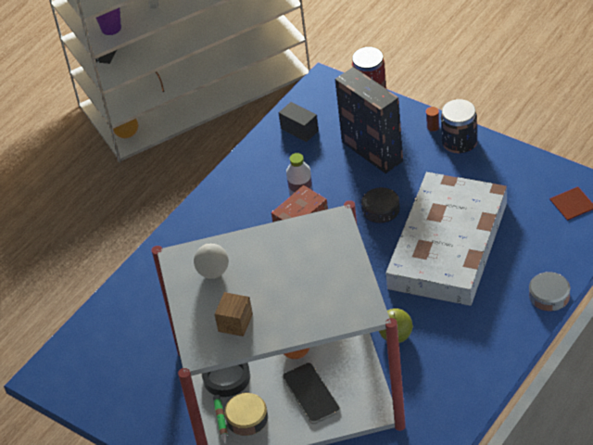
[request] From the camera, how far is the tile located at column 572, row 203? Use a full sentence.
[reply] Seen from the camera, the tile located at column 572, row 203 lies at a depth of 3.39 m.
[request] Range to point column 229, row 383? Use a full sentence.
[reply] The photo places point column 229, row 383 at a depth of 3.13 m.
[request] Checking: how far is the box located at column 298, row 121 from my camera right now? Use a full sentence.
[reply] Seen from the camera, the box located at column 298, row 121 lies at a depth of 3.59 m.
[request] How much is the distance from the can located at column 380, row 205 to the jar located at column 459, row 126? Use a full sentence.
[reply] The vector from the can located at column 380, row 205 to the jar located at column 459, row 126 has a length of 0.27 m.
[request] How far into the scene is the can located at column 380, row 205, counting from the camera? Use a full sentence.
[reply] Looking through the camera, the can located at column 380, row 205 is about 3.41 m away.
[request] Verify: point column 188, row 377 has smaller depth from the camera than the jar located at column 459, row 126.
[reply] Yes.
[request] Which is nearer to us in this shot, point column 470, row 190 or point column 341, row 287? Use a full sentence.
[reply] Of point column 470, row 190 and point column 341, row 287, the camera is closer to point column 341, row 287.
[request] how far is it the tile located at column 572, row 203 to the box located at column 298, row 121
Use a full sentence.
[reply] Taking depth into account, the tile located at column 572, row 203 and the box located at column 298, row 121 are 0.67 m apart.
